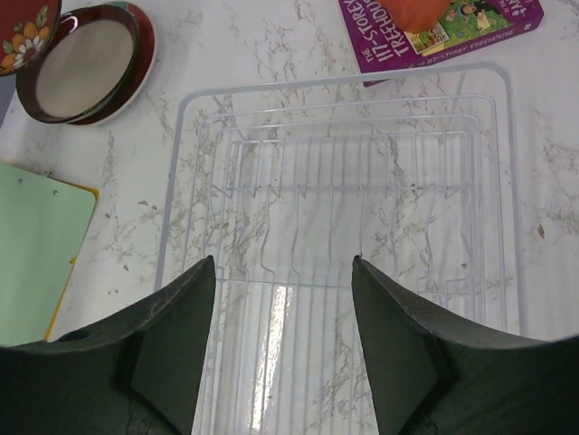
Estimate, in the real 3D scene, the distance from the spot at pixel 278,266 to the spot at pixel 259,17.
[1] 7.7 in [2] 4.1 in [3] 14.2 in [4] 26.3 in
[3] 14.2 in
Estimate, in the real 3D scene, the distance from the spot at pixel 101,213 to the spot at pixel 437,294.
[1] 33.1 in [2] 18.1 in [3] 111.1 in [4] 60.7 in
[2] 18.1 in
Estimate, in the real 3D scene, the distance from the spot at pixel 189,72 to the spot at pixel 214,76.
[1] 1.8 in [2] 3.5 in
[1] 1.8 in
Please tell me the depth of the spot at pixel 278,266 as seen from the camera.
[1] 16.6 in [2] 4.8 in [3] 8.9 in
[1] 16.6 in
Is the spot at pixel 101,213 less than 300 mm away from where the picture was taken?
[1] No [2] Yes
[1] No
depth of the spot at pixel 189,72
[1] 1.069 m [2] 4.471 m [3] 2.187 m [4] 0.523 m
[4] 0.523 m
